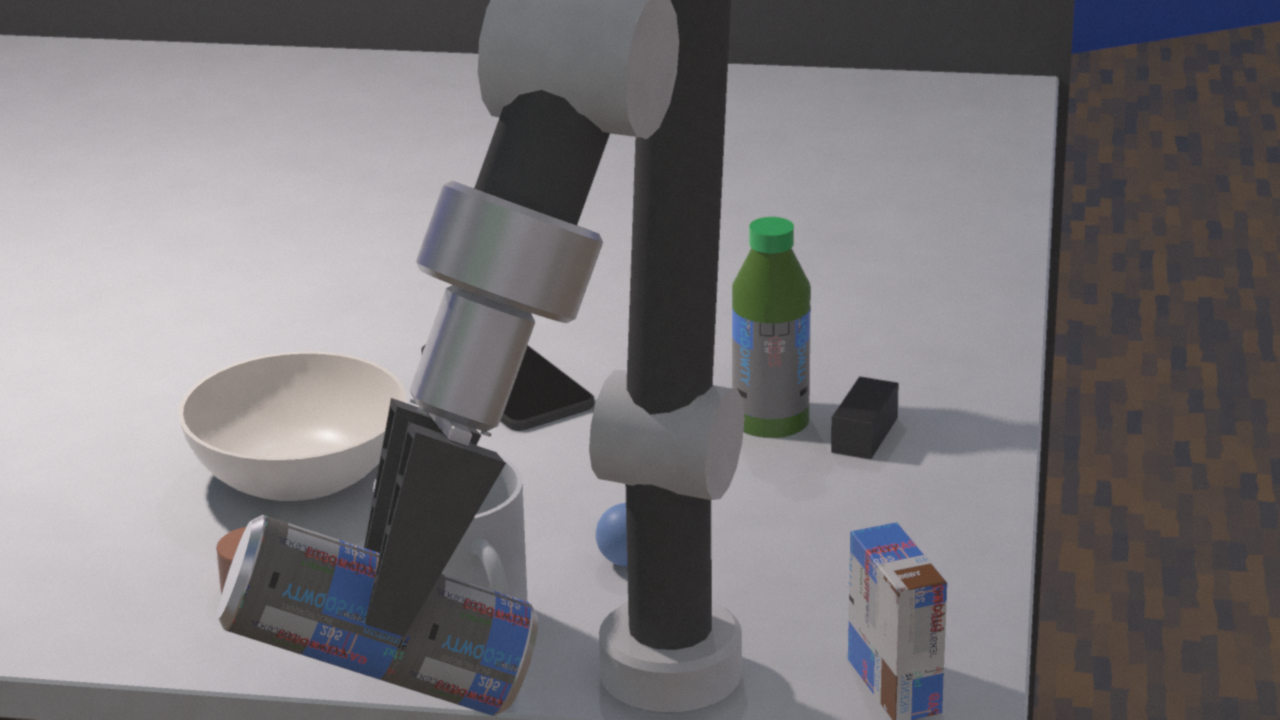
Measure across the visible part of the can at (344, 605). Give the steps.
Physical span: about 13.7 cm
Endpoints: (230, 568), (528, 665)
Span in the image = sqrt((528 - 230)^2 + (665 - 568)^2) = 313 px
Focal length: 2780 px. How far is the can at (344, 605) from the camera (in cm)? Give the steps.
Depth = focal length * physical span / span in the image = 2780 * 13.7 / 313 = 121.7 cm
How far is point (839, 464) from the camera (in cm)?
186.0
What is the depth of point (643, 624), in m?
1.602
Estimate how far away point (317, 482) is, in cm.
178.8
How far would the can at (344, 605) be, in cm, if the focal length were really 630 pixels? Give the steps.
Depth = focal length * physical span / span in the image = 630 * 13.7 / 313 = 27.6 cm
